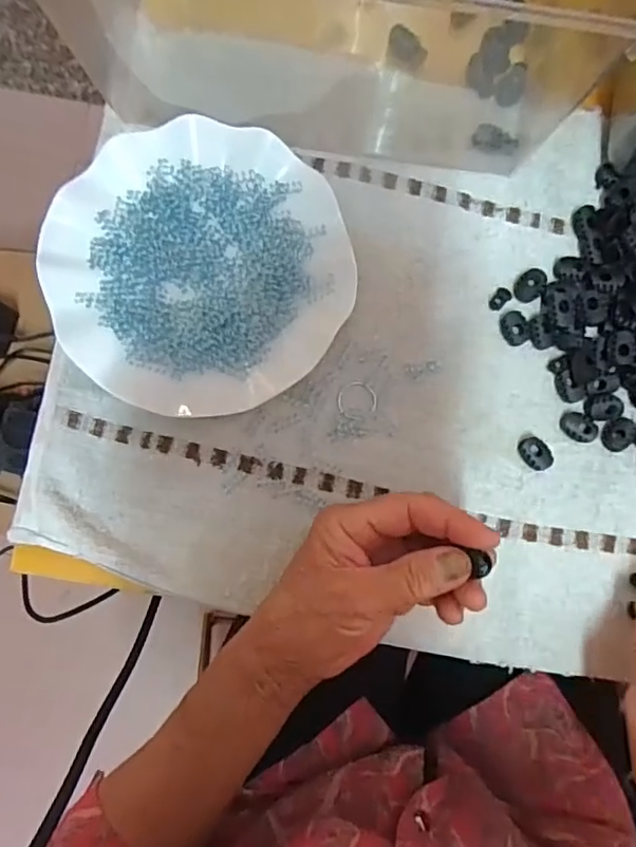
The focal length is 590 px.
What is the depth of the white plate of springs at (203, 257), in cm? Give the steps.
Endpoints: (35, 265), (356, 265)
Physical span ≈ 20.3 cm
Span in the image = 356 - 35 = 321 px
Depth = focal length · physical span / span in the image = 590 · 20.3 / 321 = 37.3 cm
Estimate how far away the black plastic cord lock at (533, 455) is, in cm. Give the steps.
Endpoints: (522, 437), (547, 469)
Physical span ≈ 2.6 cm
Span in the image = √((547 - 522)² + (469 - 437)²) = 41 px
Depth = focal length · physical span / span in the image = 590 · 2.6 / 41 = 37.4 cm
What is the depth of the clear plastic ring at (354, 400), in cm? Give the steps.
Endpoints: (336, 400), (377, 400)
Physical span ≈ 2.6 cm
Span in the image = 377 - 336 = 41 px
Depth = focal length · physical span / span in the image = 590 · 2.6 / 41 = 37.4 cm
